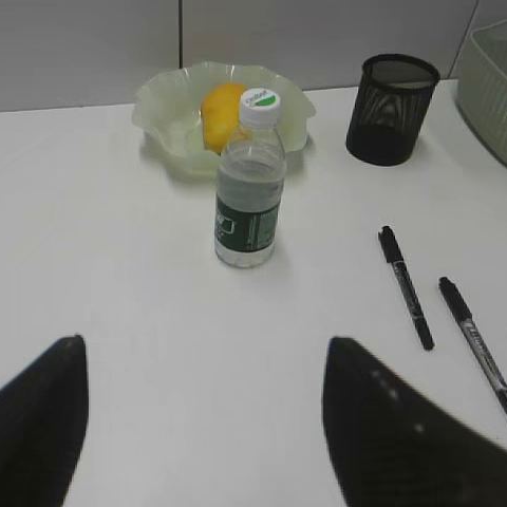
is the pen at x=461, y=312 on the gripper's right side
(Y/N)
Y
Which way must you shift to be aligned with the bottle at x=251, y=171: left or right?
Right, no doubt.
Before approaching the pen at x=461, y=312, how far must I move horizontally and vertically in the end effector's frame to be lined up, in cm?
Aligning the claw with the pen at x=461, y=312 in the gripper's frame takes 23.0 cm right and 15.2 cm down.
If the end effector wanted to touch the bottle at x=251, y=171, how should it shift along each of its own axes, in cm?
Shift 4.4 cm right, 2.8 cm down and 31.4 cm forward.
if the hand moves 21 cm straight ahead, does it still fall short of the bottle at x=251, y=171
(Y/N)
Y
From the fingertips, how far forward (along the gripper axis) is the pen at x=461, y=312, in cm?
Around 30.6 cm forward.
